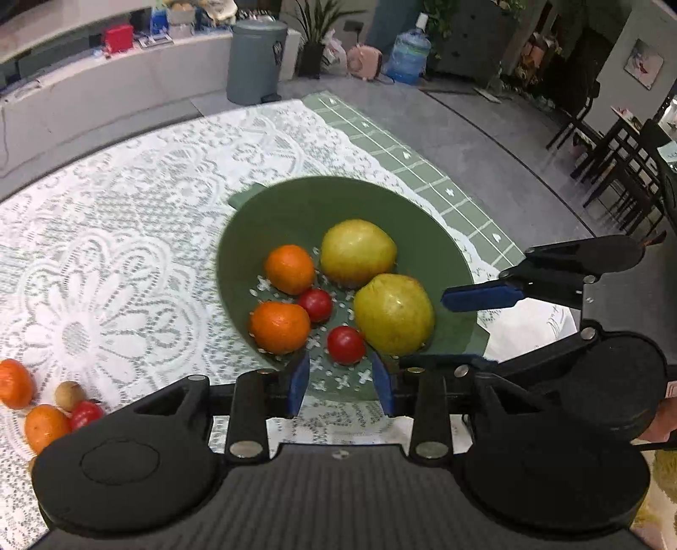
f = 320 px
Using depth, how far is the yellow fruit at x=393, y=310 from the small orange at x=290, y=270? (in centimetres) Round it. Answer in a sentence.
From the yellow fruit at x=393, y=310 to the small orange at x=290, y=270 it is 9 centimeters.
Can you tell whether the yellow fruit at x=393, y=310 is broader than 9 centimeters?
No
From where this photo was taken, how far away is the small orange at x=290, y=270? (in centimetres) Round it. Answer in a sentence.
The depth of the small orange at x=290, y=270 is 26 centimeters.
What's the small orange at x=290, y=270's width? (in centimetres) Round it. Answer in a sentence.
Measured across, the small orange at x=290, y=270 comes to 4 centimeters.
